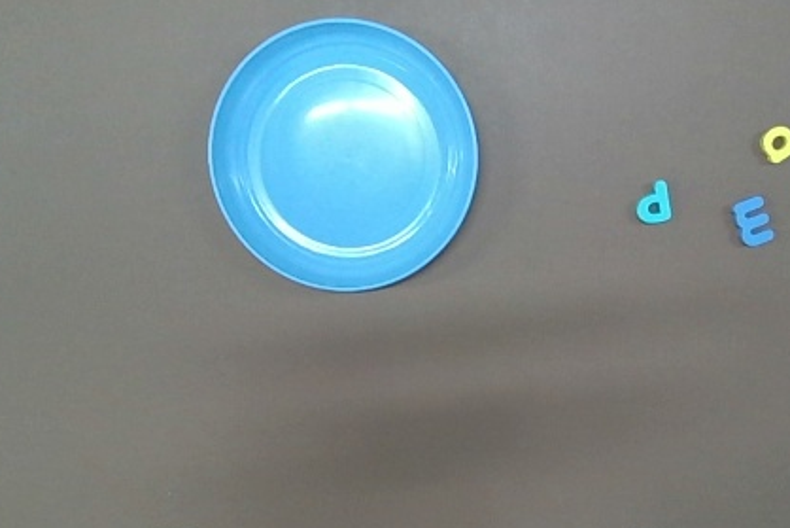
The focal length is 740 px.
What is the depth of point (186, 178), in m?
0.561
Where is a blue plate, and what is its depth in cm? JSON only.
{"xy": [343, 154], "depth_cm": 55.6}
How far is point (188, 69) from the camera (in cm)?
54.9
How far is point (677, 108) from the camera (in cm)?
55.7
